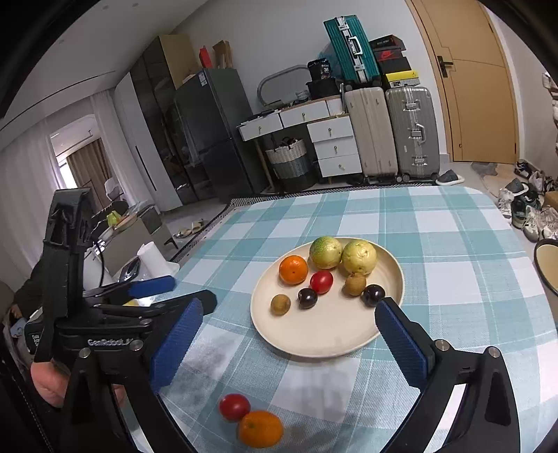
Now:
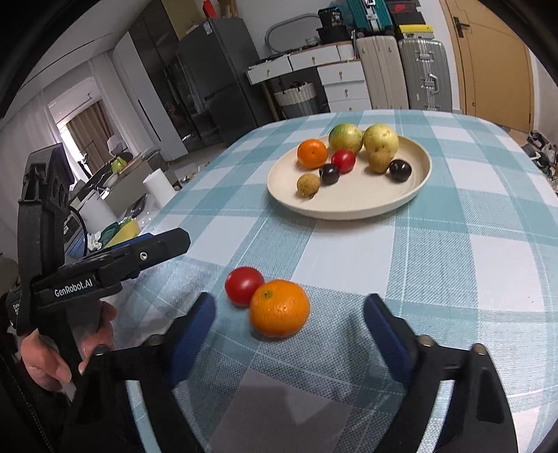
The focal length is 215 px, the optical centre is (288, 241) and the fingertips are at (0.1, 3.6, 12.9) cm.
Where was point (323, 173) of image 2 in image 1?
[301, 299]
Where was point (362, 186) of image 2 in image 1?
[337, 313]
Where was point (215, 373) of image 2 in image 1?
out of view
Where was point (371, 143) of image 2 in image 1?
[348, 264]
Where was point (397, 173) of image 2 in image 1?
[370, 299]
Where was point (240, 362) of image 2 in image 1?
out of view
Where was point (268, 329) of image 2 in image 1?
[252, 444]
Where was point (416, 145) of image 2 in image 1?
[394, 261]
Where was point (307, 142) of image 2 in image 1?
[288, 259]
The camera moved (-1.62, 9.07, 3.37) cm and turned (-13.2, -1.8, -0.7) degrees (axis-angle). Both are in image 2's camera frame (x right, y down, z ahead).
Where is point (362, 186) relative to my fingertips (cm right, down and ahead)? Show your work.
Same point in image 1: (337, 313)
Lens distortion: too large to triangulate
Estimated depth ≈ 22.6 cm
Right of the camera ≈ 8.3 cm
Down from the camera ≈ -6.2 cm
From the fingertips = (right, down, depth) - fingertips = (8.3, -6.2, 22.6) - (0.1, 3.6, 12.9) = (8.2, -9.8, 9.7) cm
Between the fingers? no
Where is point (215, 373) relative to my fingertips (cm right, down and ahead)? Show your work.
Same point in image 1: out of view, so can't triangulate
Estimated depth ≈ 13.3 cm
Right of the camera ≈ -5.6 cm
Down from the camera ≈ 10.0 cm
From the fingertips = (right, down, depth) - fingertips = (-5.6, 10.0, 13.3) - (0.1, 3.6, 12.9) = (-5.7, 6.4, 0.4) cm
Between the fingers? no
